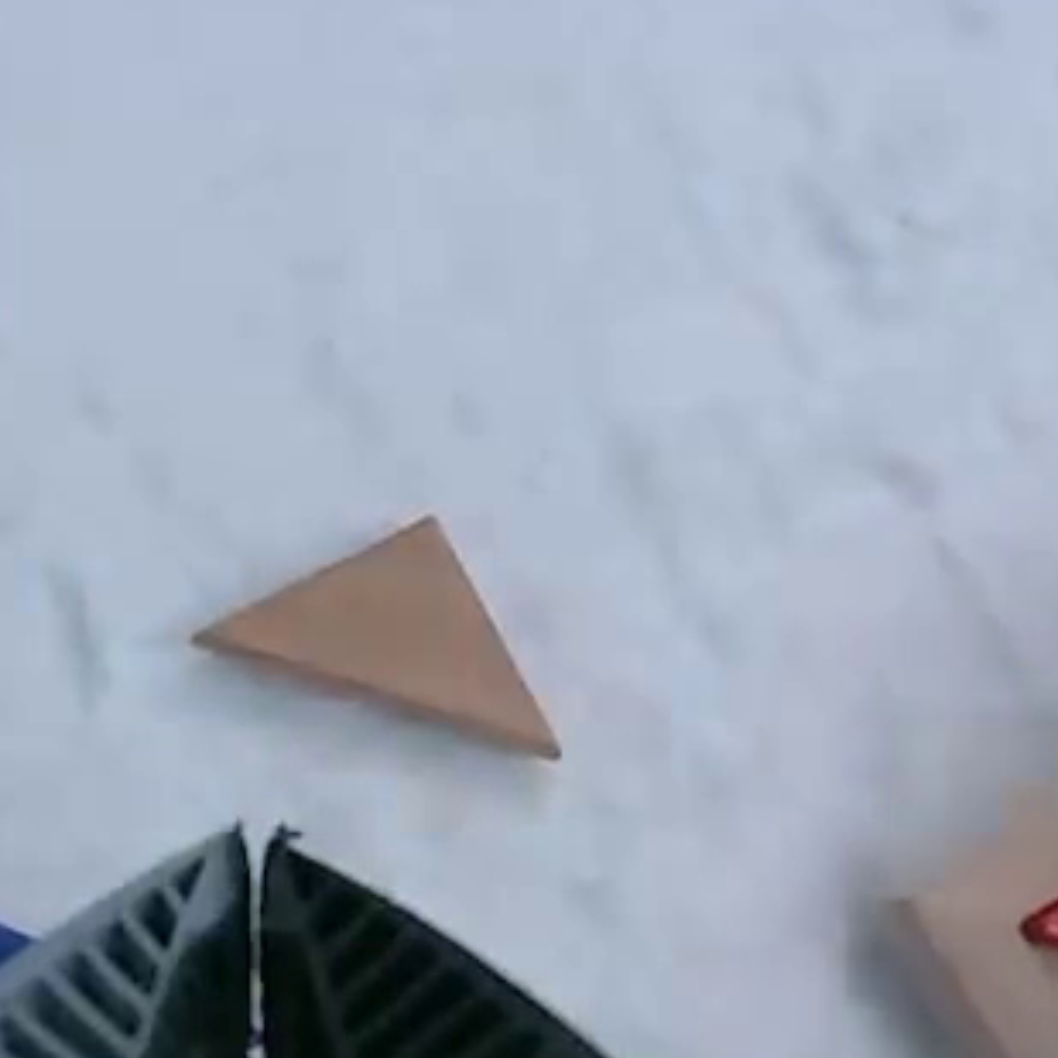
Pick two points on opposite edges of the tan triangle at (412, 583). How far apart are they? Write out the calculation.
Real size ≈ 2.4 cm
Edge pixels: (375, 699), (434, 517)
Size in pixels = √((434 − 375)² + (699 − 517)²) = 191 px
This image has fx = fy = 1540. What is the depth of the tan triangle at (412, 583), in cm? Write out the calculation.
Depth = focal length × real size / size in pixels = 1540 × 2.4 / 191 = 19.4 cm
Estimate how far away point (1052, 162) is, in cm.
21.1
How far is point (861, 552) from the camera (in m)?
0.199
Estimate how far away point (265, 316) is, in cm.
20.6
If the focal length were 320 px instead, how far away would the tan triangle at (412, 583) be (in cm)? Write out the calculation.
Depth = focal length × real size / size in pixels = 320 × 2.4 / 191 = 4.0 cm
